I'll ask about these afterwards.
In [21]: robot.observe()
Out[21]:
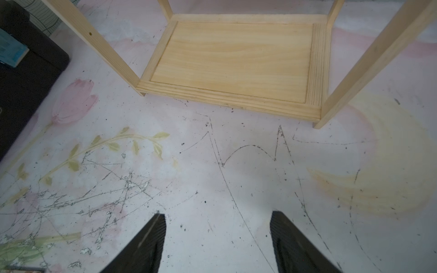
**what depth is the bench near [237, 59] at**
254 millimetres.

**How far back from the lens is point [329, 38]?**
234 millimetres.

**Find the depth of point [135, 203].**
224 millimetres.

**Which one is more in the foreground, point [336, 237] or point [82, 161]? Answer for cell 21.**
Point [336, 237].

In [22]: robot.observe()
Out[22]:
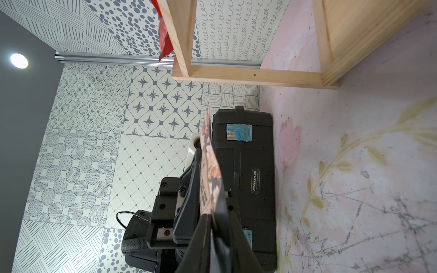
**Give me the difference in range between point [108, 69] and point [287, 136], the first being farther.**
350 millimetres.

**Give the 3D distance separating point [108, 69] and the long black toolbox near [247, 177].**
760 millimetres.

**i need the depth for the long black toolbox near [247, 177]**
412 millimetres.

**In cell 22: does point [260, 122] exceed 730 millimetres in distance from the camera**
Nope.

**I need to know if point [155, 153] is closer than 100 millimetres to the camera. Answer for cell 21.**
Nope.

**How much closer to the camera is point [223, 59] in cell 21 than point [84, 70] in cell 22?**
449 millimetres.

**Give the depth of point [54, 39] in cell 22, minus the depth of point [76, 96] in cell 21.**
299 millimetres.

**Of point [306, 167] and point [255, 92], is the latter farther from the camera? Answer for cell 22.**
Yep.

